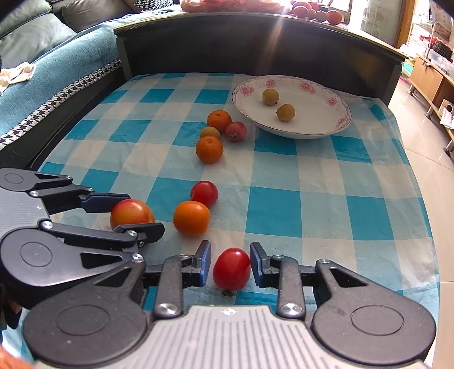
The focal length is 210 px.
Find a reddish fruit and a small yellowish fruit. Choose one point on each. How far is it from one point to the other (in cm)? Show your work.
Reddish fruit: pixel (236, 130), depth ~ 25.0 cm
Small yellowish fruit: pixel (209, 131), depth ~ 25.0 cm
Offset in the image plane ~ 3.2 cm
Depth offset = 25.0 - 25.0 = 0.0 cm
Distance = sqrt(offset in the image plane**2 + depth offset**2) = sqrt(3.2**2 + 0.0**2) = 3.2 cm
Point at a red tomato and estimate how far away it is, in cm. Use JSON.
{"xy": [231, 268], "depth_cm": 13.0}
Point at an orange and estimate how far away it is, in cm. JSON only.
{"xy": [192, 218], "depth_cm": 17.5}
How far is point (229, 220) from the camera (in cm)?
20.0
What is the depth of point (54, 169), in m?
0.240
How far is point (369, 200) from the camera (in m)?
0.201
